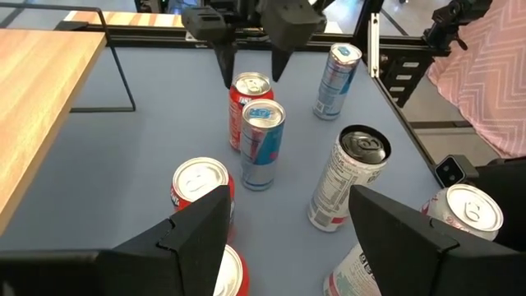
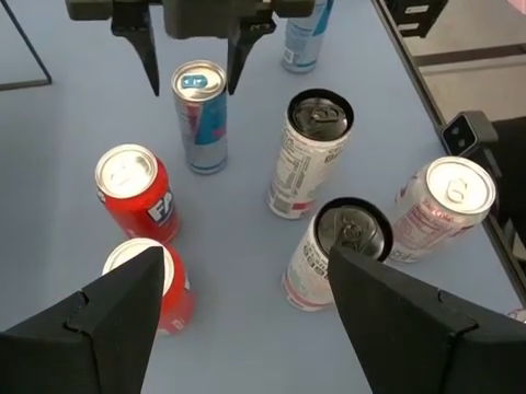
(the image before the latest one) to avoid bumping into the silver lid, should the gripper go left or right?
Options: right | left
left
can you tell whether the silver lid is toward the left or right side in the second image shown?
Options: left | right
left
